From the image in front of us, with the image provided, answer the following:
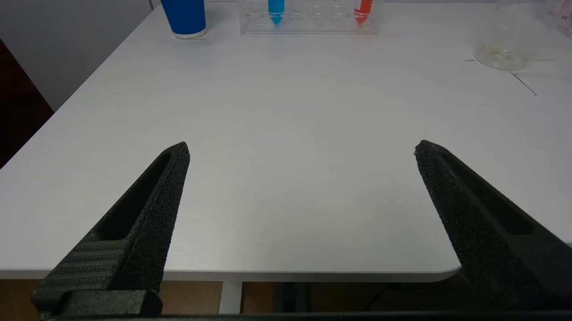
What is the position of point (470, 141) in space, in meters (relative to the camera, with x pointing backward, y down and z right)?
(-0.308, -0.018, 0.202)

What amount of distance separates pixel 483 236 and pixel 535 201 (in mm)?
243

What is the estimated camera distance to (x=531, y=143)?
30.5 centimetres

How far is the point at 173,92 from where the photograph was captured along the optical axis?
0.377 meters

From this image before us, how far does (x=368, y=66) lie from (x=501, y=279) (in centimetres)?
39.5

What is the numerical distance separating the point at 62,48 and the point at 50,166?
0.662 m

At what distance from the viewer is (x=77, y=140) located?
31.4 centimetres

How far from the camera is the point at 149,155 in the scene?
0.297m

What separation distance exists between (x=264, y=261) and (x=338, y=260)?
0.056m

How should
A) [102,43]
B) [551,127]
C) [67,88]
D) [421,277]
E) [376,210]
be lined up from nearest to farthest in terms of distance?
1. [421,277]
2. [376,210]
3. [551,127]
4. [102,43]
5. [67,88]

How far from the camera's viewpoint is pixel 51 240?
0.760ft

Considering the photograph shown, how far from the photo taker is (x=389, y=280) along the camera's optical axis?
0.712 ft

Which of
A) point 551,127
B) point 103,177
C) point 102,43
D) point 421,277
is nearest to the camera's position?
point 421,277

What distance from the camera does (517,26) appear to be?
1.535 feet

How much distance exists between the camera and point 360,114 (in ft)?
1.120

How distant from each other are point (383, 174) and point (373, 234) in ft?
0.223

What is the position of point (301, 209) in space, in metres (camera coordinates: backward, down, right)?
(-0.249, 0.044, 0.016)

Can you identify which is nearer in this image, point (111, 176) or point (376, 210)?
point (376, 210)

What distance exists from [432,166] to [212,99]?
12.07 inches

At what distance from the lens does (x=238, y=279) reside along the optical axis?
0.723ft

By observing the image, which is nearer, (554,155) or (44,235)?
(44,235)

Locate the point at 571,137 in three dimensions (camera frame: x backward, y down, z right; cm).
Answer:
(-31.2, -2.3, 31.4)

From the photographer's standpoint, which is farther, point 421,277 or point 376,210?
point 376,210
